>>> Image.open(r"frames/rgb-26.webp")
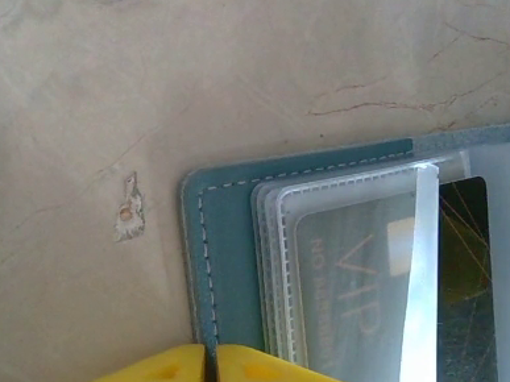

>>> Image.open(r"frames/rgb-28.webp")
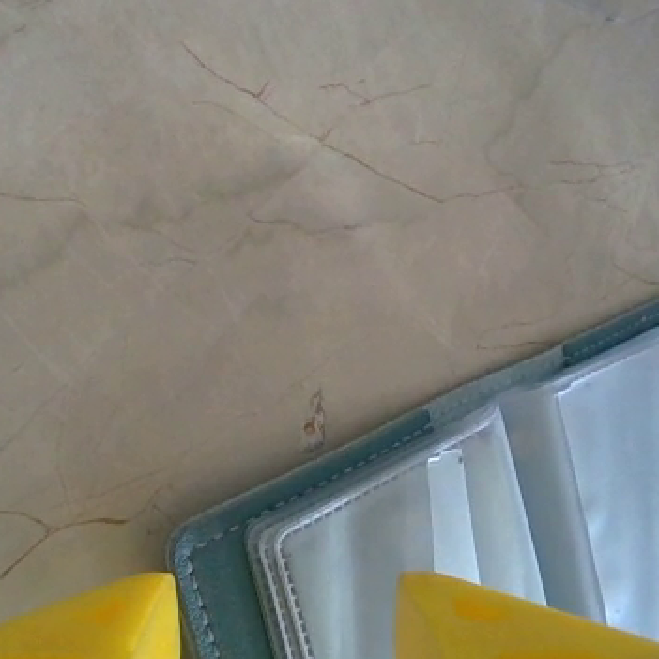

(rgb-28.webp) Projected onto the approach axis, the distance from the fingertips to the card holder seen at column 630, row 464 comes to 6.5 cm.
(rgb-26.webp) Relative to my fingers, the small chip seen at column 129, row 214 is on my left.
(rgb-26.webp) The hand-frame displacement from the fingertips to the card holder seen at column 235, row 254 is 0.4 cm right, 1.9 cm up and 0.9 cm forward.
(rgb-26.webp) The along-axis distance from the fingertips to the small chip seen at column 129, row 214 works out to 0.8 cm.
